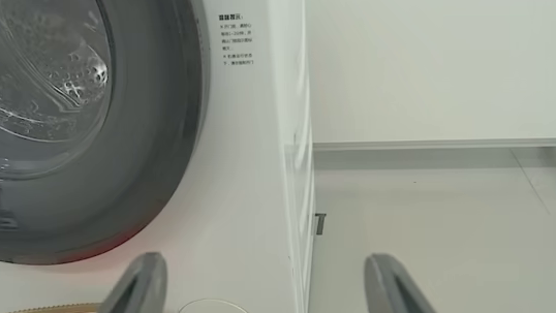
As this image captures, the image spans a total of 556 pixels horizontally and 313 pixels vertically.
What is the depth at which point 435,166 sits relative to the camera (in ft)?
3.82

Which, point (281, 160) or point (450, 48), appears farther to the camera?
point (450, 48)

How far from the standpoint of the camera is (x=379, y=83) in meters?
1.06

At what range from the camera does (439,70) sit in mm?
1037

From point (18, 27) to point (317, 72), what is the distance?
650mm

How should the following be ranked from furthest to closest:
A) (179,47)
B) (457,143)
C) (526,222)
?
(457,143) > (526,222) > (179,47)

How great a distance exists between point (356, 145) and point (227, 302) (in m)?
0.62

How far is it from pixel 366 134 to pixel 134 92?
29.30 inches

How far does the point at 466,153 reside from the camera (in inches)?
47.75

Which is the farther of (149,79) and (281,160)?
(281,160)

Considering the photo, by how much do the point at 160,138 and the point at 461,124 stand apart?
2.619ft

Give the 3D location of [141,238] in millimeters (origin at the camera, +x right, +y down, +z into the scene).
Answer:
(-151, 90, 549)

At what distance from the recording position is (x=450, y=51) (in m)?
1.02

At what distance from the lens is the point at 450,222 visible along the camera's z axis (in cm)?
95.0

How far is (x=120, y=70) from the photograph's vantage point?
442mm

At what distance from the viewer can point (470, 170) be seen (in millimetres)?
1132

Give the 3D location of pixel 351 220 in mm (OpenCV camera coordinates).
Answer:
(140, 123, 978)

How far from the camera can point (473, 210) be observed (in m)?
0.99

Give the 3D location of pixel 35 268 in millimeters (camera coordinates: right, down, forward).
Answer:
(-289, 132, 578)

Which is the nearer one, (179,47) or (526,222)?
(179,47)

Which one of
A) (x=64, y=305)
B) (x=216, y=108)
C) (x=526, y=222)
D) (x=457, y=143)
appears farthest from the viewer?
(x=457, y=143)

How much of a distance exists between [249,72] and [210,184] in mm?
121
